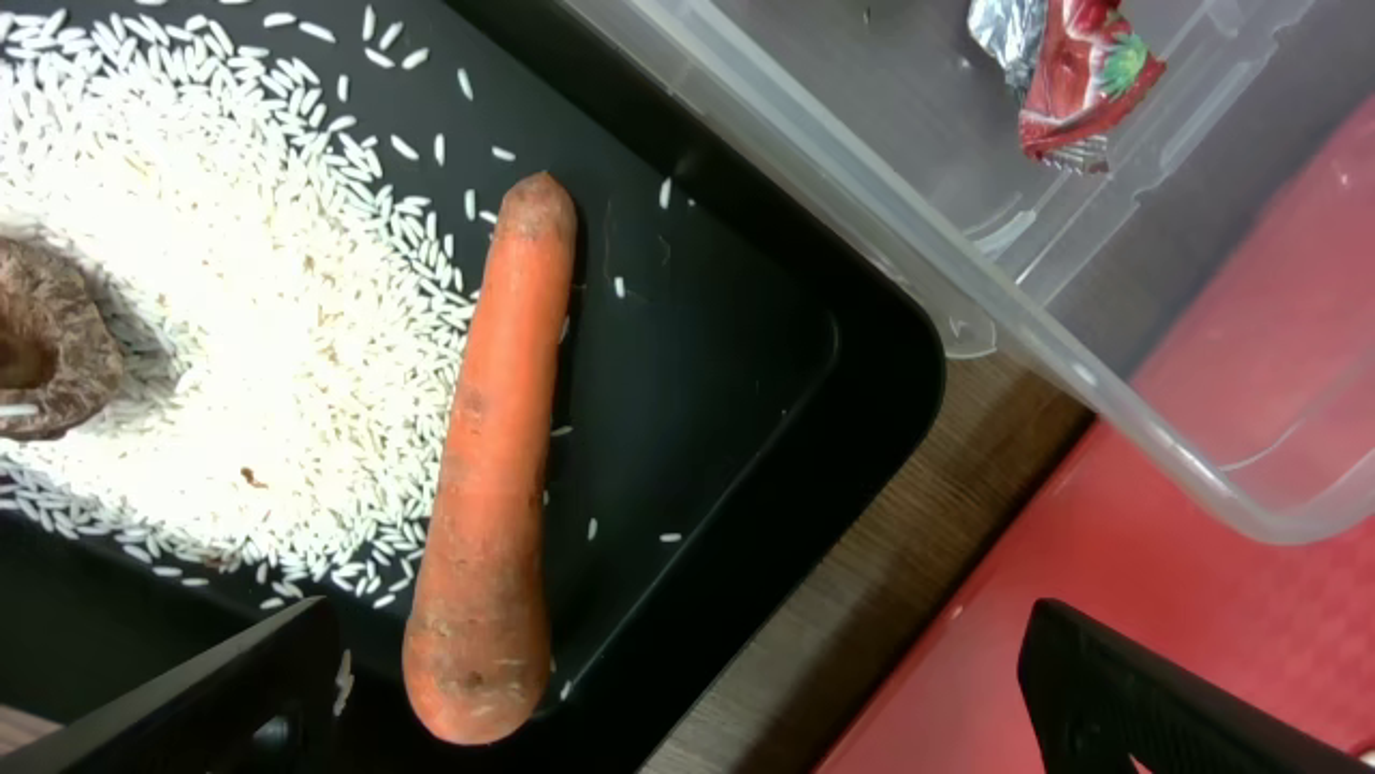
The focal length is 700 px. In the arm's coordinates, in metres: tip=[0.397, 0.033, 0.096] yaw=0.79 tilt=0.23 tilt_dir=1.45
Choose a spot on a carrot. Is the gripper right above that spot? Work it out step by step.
Carrot: at (475, 654)
Spot straight below the gripper: (619, 395)
Offset right in the image ~ -0.039 m
Offset up in the image ~ -0.054 m
Image right, in the arm's axes = (cos(yaw), sin(yaw)) = (cos(0.79), sin(0.79)) = (0.704, 0.710)
Image up, in the arm's axes = (-sin(yaw), cos(yaw)) = (-0.710, 0.704)
Move = offset right * image right + offset up * image up = -0.039 * (0.704, 0.710) + (-0.054) * (-0.710, 0.704) = (0.011, -0.066) m
Goal = tip + move = (0.397, 0.033) + (0.011, -0.066) = (0.408, -0.033) m
Length of the move = sqrt(0.011**2 + (-0.066)**2) = 0.067 m
Lined up (within 0.02 m)? 0.067 >= 0.02, so no
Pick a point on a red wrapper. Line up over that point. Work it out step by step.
Red wrapper: at (1101, 67)
Spot straight below the gripper: (619, 395)
Offset right in the image ~ 0.108 m
Offset up in the image ~ 0.083 m
Image right, in the arm's axes = (cos(yaw), sin(yaw)) = (cos(0.79), sin(0.79)) = (0.704, 0.710)
Image up, in the arm's axes = (-sin(yaw), cos(yaw)) = (-0.710, 0.704)
Move = offset right * image right + offset up * image up = 0.108 * (0.704, 0.710) + 0.083 * (-0.710, 0.704) = (0.017, 0.135) m
Goal = tip + move = (0.397, 0.033) + (0.017, 0.135) = (0.414, 0.168) m
Length of the move = sqrt(0.017**2 + 0.135**2) = 0.136 m
Lined up before moving (within 0.02 m)? 0.136 >= 0.02, so no
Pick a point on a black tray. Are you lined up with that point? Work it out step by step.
Black tray: at (753, 377)
Spot straight below the gripper: (619, 395)
Offset right in the image ~ 0.037 m
Offset up in the image ~ 0.003 m
Image right, in the arm's axes = (cos(yaw), sin(yaw)) = (cos(0.79), sin(0.79)) = (0.704, 0.710)
Image up, in the arm's axes = (-sin(yaw), cos(yaw)) = (-0.710, 0.704)
Move = offset right * image right + offset up * image up = 0.037 * (0.704, 0.710) + 0.003 * (-0.710, 0.704) = (0.024, 0.028) m
Goal = tip + move = (0.397, 0.033) + (0.024, 0.028) = (0.421, 0.061) m
Length of the move = sqrt(0.024**2 + 0.028**2) = 0.037 m
Lined up (within 0.02 m)? 0.037 >= 0.02, so no
